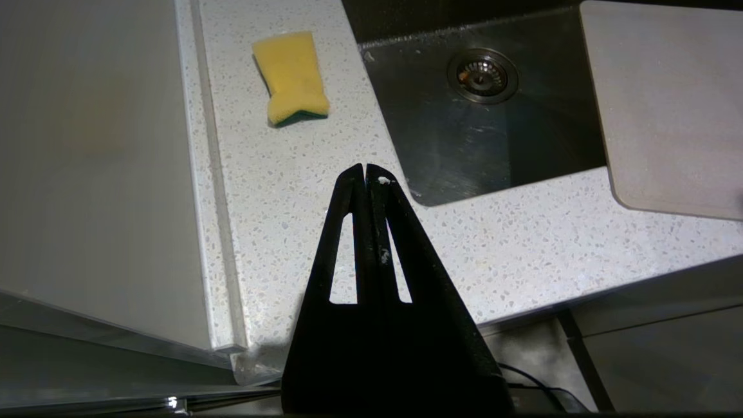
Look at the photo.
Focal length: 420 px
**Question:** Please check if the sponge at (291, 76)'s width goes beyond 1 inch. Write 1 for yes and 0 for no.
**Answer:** 1

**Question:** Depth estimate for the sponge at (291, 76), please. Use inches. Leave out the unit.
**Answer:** 15.2

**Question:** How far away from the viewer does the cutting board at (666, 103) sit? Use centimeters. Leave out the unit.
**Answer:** 39.9

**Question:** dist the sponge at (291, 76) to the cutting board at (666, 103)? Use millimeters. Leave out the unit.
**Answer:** 363

